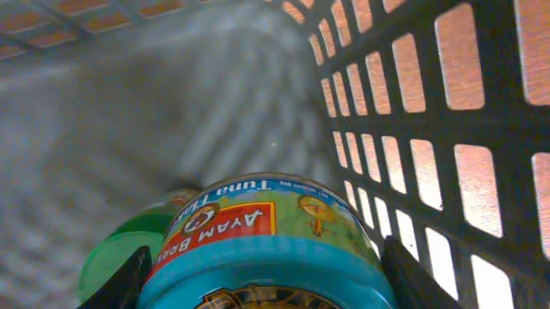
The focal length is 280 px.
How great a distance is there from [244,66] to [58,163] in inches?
6.39

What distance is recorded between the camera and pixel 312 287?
6.3cm

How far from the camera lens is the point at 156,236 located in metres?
0.13

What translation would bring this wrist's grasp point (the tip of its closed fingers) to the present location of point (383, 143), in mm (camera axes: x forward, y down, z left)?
(32, -39, -51)

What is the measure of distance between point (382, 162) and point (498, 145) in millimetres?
66

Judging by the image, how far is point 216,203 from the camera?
80 millimetres

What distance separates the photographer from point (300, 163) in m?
0.22

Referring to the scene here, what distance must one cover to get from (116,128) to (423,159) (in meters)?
0.21

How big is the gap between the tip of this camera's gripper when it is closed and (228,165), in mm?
131

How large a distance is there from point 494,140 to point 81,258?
280 millimetres

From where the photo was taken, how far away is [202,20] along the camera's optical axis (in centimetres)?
19.6

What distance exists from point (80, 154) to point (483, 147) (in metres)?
0.25

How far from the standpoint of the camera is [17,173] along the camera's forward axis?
21.5 centimetres

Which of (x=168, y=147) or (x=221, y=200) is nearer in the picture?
(x=221, y=200)

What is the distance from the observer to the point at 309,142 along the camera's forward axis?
0.702 feet

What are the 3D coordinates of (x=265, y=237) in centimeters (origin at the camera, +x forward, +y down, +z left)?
(6.6, 2.0, 0.2)

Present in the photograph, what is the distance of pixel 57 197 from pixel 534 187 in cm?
27.9

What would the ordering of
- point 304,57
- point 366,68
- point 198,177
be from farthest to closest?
point 198,177 → point 304,57 → point 366,68

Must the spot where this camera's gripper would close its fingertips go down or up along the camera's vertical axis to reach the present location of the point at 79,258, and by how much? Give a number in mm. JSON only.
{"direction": "down", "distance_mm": 52}

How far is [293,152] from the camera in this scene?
0.22 metres

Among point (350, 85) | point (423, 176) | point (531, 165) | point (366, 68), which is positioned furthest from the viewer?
point (350, 85)

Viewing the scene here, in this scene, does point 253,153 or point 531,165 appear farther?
point 253,153

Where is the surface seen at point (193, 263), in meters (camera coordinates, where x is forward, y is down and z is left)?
(0.064, 0.025, 0.018)

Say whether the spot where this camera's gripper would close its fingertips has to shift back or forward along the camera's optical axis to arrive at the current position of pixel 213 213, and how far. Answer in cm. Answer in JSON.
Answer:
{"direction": "back", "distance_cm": 1.8}

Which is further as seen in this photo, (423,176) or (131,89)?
(131,89)

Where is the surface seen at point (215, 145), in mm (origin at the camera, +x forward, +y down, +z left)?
(216, -6, 44)

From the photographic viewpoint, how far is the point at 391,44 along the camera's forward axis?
0.10 metres
